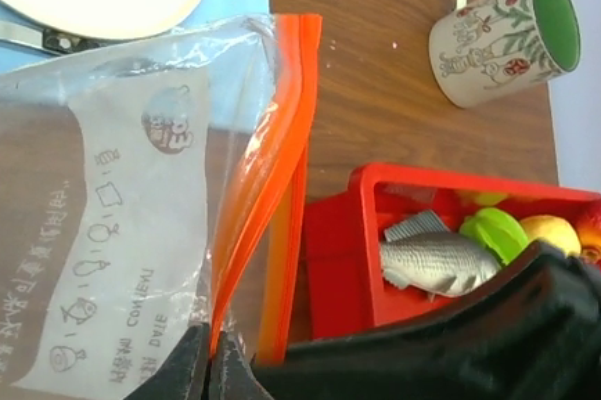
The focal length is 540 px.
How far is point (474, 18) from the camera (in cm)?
53.0
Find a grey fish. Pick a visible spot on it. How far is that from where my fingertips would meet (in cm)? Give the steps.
Where the fingertips would meet: pixel (213, 341), depth ≈ 14.8 cm
Grey fish: pixel (442, 262), depth ≈ 47.4 cm
Forward = object depth - fingertip depth = 47.4 - 14.8 = 32.6 cm
Right of the fingertips ≈ 18.3 cm
Down from the fingertips ≈ -1.5 cm
Straight-line distance = √(forward² + right² + down²) = √(32.6² + 18.3² + (-1.5)²) = 37.4 cm
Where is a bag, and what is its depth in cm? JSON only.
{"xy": [10, 240], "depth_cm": 28.6}
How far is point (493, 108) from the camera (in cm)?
64.2
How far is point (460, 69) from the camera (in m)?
0.548
